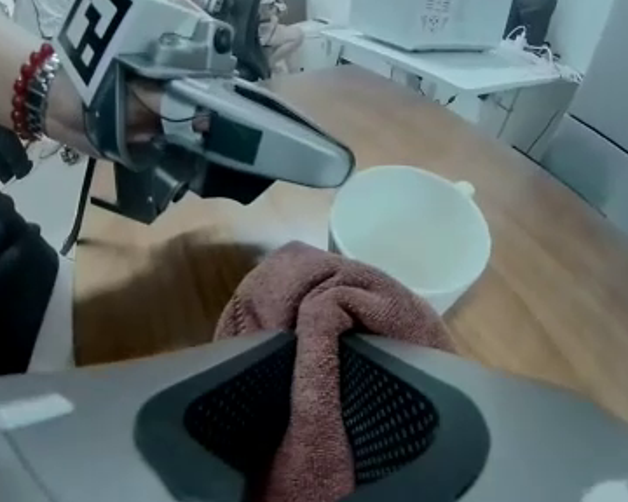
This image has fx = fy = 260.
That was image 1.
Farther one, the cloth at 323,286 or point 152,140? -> point 152,140
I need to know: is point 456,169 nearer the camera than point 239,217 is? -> no
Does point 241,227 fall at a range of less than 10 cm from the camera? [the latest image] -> no
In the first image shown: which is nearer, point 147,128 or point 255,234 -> point 147,128
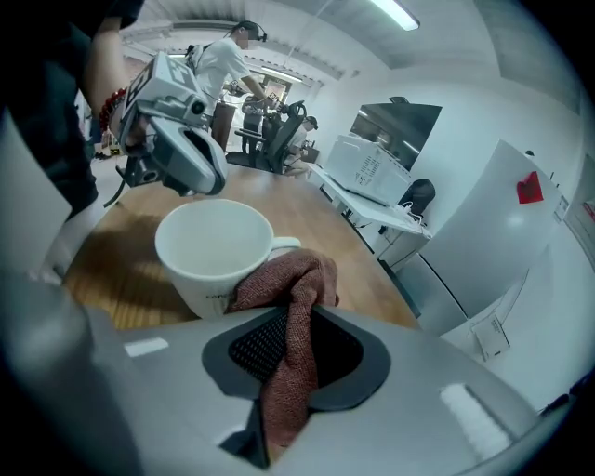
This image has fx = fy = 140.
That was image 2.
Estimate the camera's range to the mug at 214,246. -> ~13.0 cm
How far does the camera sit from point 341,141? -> ~66.9 cm
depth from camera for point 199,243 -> ~11.8 cm
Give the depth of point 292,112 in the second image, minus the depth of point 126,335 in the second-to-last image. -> 81.5 cm
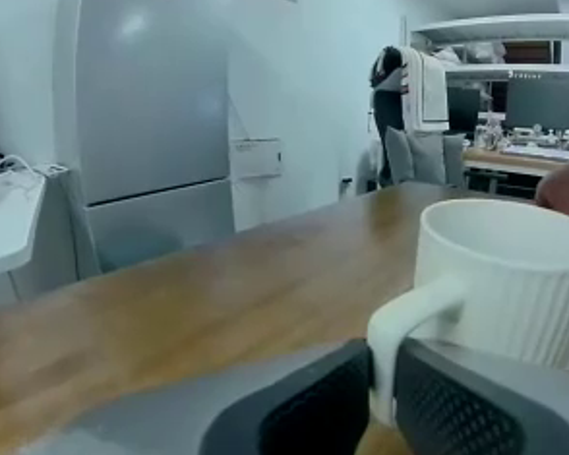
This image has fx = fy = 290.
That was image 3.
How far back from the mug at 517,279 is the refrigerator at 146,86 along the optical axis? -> ~73.6 cm
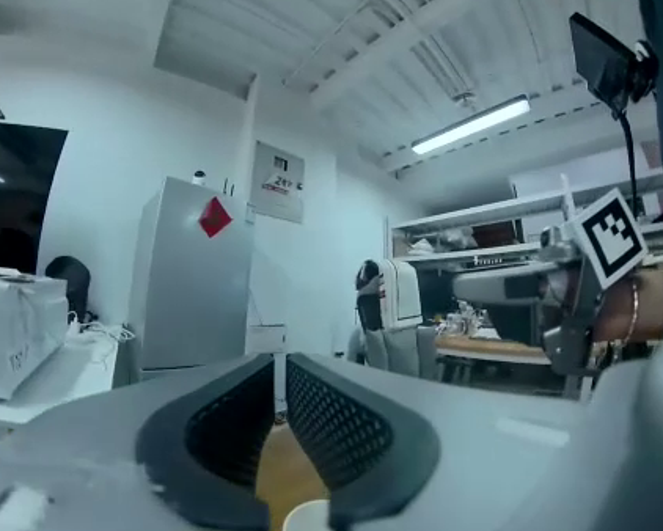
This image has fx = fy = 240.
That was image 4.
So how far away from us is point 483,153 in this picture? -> ~256.0 cm
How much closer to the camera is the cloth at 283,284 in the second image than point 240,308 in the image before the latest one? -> 14.4 cm
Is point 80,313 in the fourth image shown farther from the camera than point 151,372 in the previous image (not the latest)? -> yes
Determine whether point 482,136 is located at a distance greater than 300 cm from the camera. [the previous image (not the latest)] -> no
